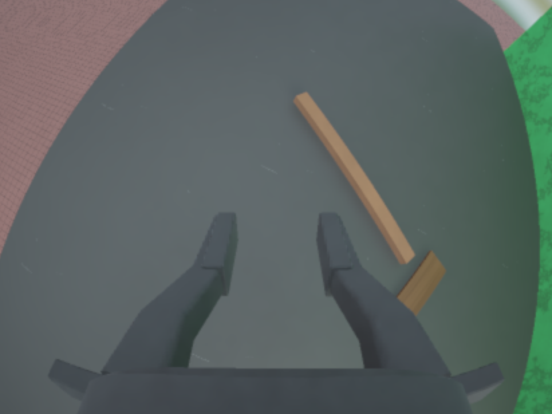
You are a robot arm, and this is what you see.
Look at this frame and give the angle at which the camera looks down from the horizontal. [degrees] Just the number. 70
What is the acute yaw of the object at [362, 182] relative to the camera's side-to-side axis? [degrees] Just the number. 57
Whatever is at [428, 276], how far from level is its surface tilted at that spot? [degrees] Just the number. 0
